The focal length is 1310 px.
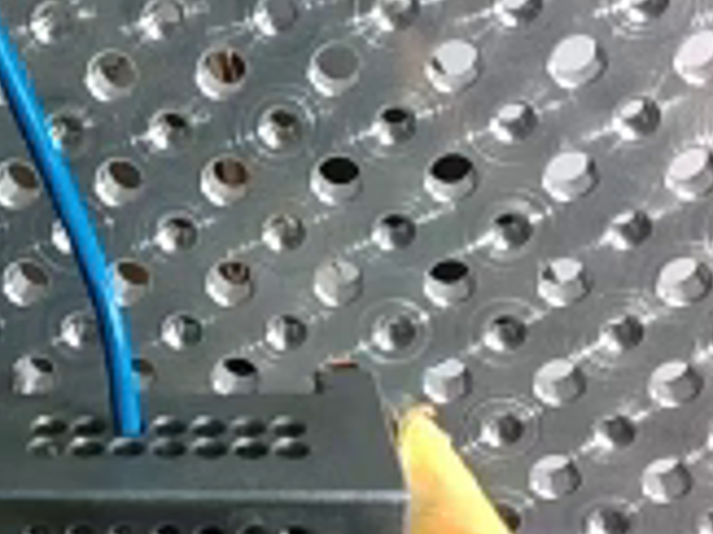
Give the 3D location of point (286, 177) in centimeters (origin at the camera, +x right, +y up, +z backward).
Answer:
(-1.3, 1.6, -24.1)

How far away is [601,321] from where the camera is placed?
251mm

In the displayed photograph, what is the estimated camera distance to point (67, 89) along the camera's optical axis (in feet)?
0.769

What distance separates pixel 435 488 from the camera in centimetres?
12.5

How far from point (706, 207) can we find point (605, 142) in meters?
0.021

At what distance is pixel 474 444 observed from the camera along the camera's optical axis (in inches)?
10.24

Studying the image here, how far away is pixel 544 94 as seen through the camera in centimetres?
23.5

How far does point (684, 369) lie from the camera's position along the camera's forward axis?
25.3 centimetres

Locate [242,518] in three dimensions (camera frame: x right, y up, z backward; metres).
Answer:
(-0.010, -0.022, -0.113)

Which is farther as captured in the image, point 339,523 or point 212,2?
point 212,2

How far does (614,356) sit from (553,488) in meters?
0.030

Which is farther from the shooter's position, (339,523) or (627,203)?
(627,203)

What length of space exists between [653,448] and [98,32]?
12.9 centimetres

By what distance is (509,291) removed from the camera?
0.249 metres

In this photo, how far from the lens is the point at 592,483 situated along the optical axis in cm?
26.3

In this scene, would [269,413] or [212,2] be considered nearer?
[269,413]

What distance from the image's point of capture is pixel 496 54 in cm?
23.2

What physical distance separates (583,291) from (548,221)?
15mm

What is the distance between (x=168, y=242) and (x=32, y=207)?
27 mm

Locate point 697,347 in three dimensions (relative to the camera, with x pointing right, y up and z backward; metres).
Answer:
(0.061, -0.015, -0.252)

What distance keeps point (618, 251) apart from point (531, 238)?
0.015 m
